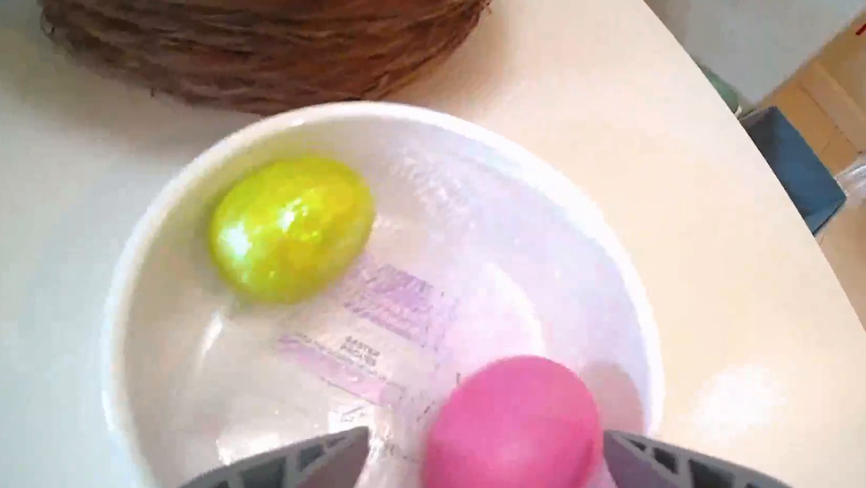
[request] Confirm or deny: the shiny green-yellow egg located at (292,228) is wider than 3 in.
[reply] No.
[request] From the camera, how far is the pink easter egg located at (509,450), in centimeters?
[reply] Approximately 11.7 cm.
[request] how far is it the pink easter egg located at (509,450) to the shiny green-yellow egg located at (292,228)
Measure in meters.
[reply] About 0.073 m, straight-line.
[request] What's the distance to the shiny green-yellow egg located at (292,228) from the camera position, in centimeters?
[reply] Approximately 12.0 cm.
